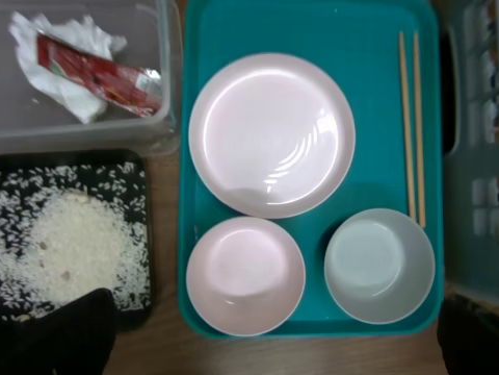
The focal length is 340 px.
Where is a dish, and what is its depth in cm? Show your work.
Pixel: (272, 124)
Edge pixels: (189, 136), (355, 136)
Span in the image = 355 - 189 = 166 px
True span ≈ 18.4 cm
Distance = focal length × true span / span in the image = 340 × 18.4 / 166 = 37.7 cm
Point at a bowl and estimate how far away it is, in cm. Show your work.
Pixel: (378, 255)
Edge pixels: (379, 208), (379, 323)
Span in the image = 323 - 208 = 115 px
True span ≈ 12.3 cm
Distance = focal length × true span / span in the image = 340 × 12.3 / 115 = 36.4 cm
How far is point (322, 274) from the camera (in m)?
0.394
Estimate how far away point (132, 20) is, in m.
0.389
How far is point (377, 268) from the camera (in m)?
0.396
